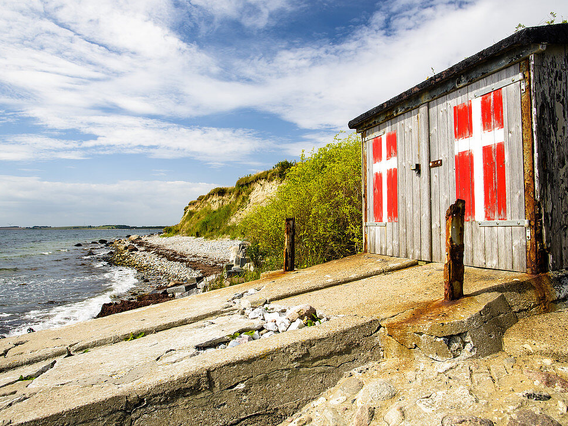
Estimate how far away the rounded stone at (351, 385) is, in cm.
327.7
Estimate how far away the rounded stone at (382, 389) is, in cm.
309.0
